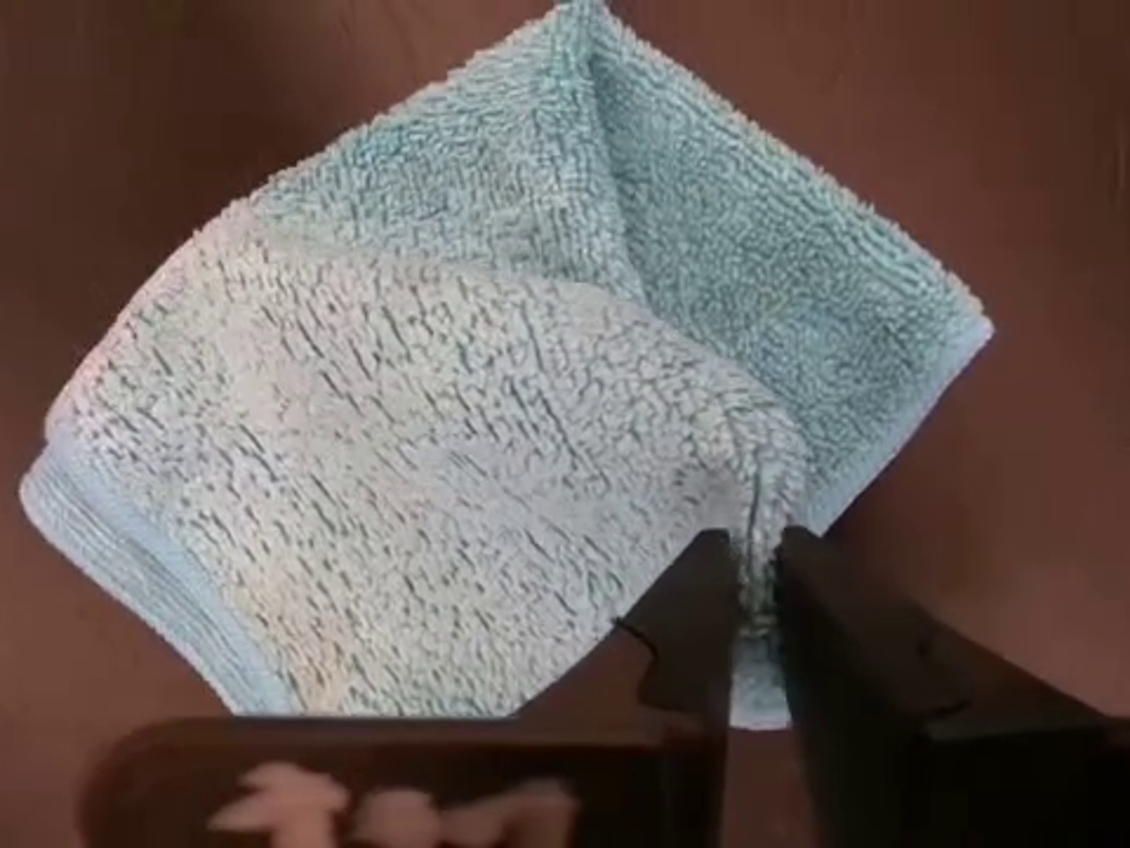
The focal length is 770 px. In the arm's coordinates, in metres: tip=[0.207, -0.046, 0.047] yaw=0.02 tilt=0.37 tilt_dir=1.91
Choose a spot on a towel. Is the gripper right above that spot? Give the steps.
Towel: pixel (549, 340)
Where the gripper would land: (756, 508)
Error right in the picture ≈ -0.039 m
Error up in the picture ≈ 0.035 m
Picture right, in the arm's axes = (cos(yaw), sin(yaw)) = (cos(0.02), sin(0.02)) = (1.000, 0.020)
Picture up, in the arm's axes = (-sin(yaw), cos(yaw)) = (-0.020, 1.000)
Move = error right × picture right + error up × picture up = -0.039 × (1.000, 0.020) + 0.035 × (-0.020, 1.000) = (-0.040, 0.034) m
New position = tip + move = (0.207, -0.046) + (-0.040, 0.034) = (0.167, -0.012) m
Length of the move = √((-0.040)² + 0.034²) = 0.052 m
Lined up (within 0.02 m)? 0.052 ≥ 0.02, so no
